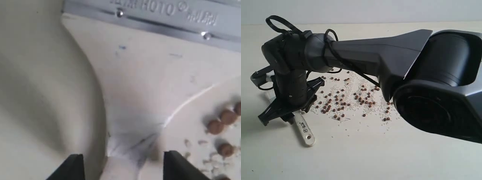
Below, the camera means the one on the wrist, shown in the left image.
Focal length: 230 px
Distance from the fingertips to the handle near (125, 119): 0.03 m.
